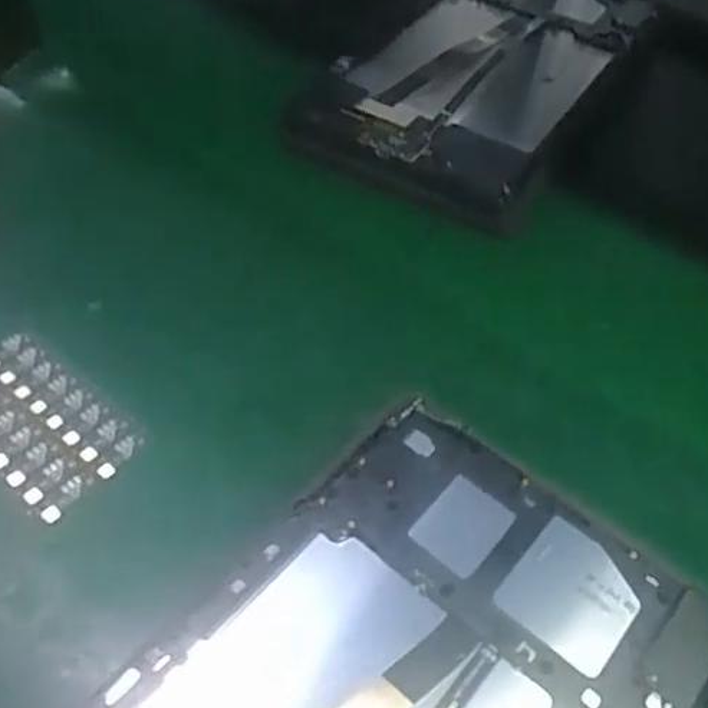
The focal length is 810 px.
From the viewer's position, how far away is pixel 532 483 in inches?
12.14

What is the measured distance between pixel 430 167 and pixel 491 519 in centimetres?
21.6

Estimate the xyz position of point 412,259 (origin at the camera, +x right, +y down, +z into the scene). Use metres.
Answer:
(0.035, -0.054, 0.456)

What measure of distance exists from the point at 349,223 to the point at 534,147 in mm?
117

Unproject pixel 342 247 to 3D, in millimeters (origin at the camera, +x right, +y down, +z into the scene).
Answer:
(-5, -64, 479)

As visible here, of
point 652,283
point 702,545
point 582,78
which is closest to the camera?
point 702,545

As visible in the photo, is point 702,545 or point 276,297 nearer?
point 702,545

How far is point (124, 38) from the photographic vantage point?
81.2 cm

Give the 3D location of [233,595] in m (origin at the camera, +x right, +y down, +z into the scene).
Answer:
(-0.039, 0.080, 0.290)

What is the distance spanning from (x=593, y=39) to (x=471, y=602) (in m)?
0.394

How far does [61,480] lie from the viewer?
0.352 m

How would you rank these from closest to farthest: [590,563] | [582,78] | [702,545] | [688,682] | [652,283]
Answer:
[688,682] → [590,563] → [702,545] → [652,283] → [582,78]

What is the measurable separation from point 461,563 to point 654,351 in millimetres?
153

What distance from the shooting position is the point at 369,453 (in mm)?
320

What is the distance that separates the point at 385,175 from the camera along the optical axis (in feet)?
1.487

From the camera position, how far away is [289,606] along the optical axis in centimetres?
41.6

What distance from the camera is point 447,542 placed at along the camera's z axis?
11.70 inches

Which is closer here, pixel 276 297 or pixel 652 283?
pixel 652 283

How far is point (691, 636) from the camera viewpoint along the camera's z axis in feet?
0.881

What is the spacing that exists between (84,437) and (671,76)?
417 mm

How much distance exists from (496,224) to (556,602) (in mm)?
226

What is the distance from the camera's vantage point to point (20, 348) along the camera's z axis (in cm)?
40.1
